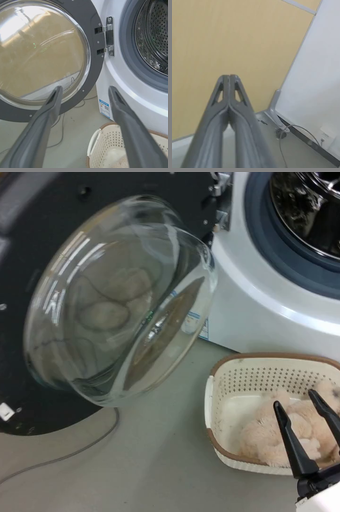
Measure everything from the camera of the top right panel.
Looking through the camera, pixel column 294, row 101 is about 129.4 cm away.
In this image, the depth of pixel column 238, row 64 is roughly 79.2 cm.
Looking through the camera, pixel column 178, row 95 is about 63.0 cm away.
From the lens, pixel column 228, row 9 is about 59.5 cm away.
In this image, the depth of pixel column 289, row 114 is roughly 132.5 cm.
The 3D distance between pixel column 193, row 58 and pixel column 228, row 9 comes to 21.7 cm.
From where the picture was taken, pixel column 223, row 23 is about 60.9 cm away.
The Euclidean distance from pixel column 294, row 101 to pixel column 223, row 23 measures 86.3 cm.
